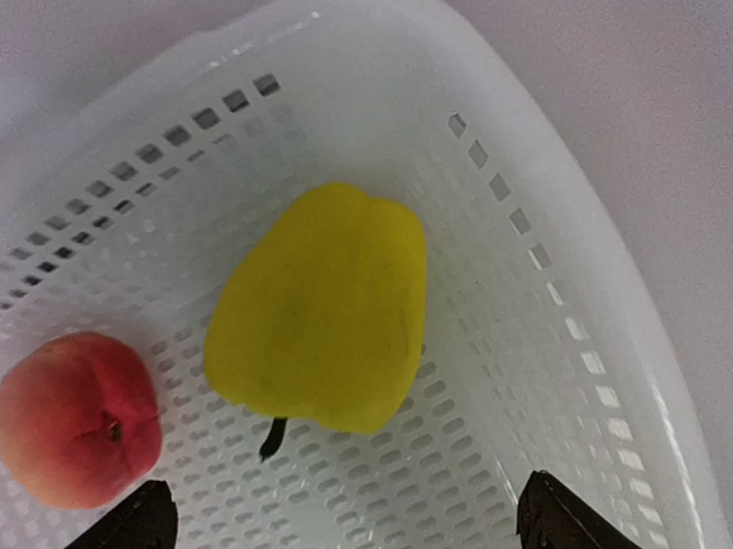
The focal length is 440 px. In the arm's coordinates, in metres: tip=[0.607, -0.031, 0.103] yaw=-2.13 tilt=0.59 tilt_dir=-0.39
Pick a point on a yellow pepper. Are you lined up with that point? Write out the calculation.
Yellow pepper: at (320, 311)
Spot straight below the gripper: (371, 429)
Gap right in the image: about -0.011 m
Gap up in the image: about 0.050 m
Image right, in the arm's axes = (cos(yaw), sin(yaw)) = (cos(-2.13), sin(-2.13)) = (-0.531, -0.848)
Image up, in the arm's axes = (-sin(yaw), cos(yaw)) = (0.848, -0.531)
Move = gap right * image right + gap up * image up = -0.011 * (-0.531, -0.848) + 0.050 * (0.848, -0.531) = (0.048, -0.017) m
New position = tip + move = (0.607, -0.031) + (0.048, -0.017) = (0.655, -0.048) m
Distance to move = sqrt(0.048^2 + (-0.017)^2) = 0.051 m
Lined up (within 0.02 m)? 0.051 >= 0.02, so no
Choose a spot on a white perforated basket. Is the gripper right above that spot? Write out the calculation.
White perforated basket: at (547, 275)
Spot straight below the gripper: (371, 429)
Gap right in the image: about 0.052 m
Gap up in the image: about 0.056 m
Image right, in the arm's axes = (cos(yaw), sin(yaw)) = (cos(-2.13), sin(-2.13)) = (-0.531, -0.848)
Image up, in the arm's axes = (-sin(yaw), cos(yaw)) = (0.848, -0.531)
Move = gap right * image right + gap up * image up = 0.052 * (-0.531, -0.848) + 0.056 * (0.848, -0.531) = (0.020, -0.074) m
New position = tip + move = (0.607, -0.031) + (0.020, -0.074) = (0.627, -0.105) m
Distance to move = sqrt(0.020^2 + (-0.074)^2) = 0.077 m
Lined up (within 0.02 m)? 0.077 >= 0.02, so no
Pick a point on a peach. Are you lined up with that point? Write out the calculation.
Peach: at (76, 418)
Spot straight below the gripper: (371, 429)
Gap right in the image: about -0.103 m
Gap up in the image: about 0.011 m
Image right, in the arm's axes = (cos(yaw), sin(yaw)) = (cos(-2.13), sin(-2.13)) = (-0.531, -0.848)
Image up, in the arm's axes = (-sin(yaw), cos(yaw)) = (0.848, -0.531)
Move = gap right * image right + gap up * image up = -0.103 * (-0.531, -0.848) + 0.011 * (0.848, -0.531) = (0.064, 0.082) m
New position = tip + move = (0.607, -0.031) + (0.064, 0.082) = (0.671, 0.051) m
Distance to move = sqrt(0.064^2 + 0.082^2) = 0.104 m
Lined up (within 0.02 m)? 0.104 >= 0.02, so no
